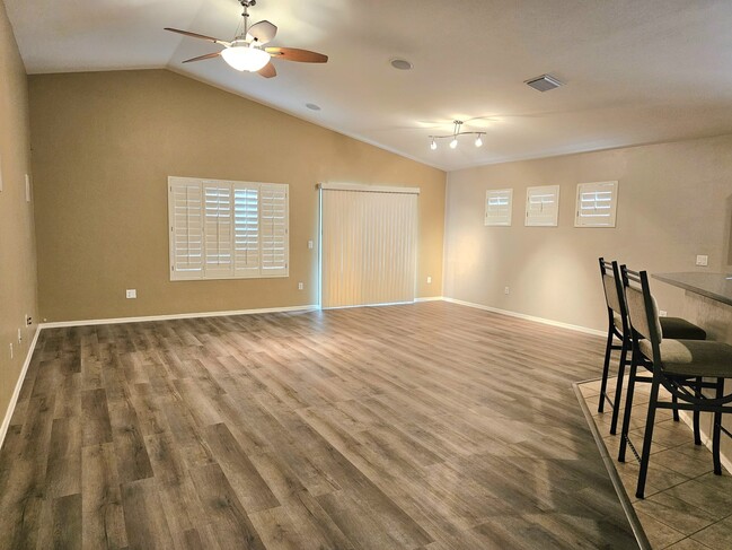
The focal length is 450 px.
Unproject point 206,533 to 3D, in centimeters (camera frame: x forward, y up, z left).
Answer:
(205, -117, 72)

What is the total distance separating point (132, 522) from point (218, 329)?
13.8 feet

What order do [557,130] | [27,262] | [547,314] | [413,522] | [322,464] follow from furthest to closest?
1. [547,314]
2. [557,130]
3. [27,262]
4. [322,464]
5. [413,522]

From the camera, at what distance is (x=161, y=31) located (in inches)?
193

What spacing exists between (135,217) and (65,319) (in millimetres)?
1646

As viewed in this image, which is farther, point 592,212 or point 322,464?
point 592,212

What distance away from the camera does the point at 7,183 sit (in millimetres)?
3582

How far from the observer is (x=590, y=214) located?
6.35 meters

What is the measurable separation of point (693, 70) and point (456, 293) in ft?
18.7

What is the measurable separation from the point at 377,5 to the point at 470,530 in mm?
3717

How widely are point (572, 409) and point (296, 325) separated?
13.1 feet

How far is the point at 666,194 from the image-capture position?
5.53m

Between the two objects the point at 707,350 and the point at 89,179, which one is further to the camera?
the point at 89,179

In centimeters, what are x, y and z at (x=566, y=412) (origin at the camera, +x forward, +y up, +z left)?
(352, -107, -156)

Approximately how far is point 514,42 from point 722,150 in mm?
3034

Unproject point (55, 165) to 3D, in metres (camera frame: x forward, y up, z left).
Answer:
(5.92, 1.43, 4.05)

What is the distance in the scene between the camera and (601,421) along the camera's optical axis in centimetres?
333

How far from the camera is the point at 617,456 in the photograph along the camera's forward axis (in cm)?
278

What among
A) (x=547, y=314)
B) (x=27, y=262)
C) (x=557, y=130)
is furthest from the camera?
(x=547, y=314)

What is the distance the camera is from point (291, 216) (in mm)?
7572

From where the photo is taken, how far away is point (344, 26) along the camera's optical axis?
414 cm

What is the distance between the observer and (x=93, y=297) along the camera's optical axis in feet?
20.5

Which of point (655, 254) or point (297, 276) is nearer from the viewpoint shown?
point (655, 254)
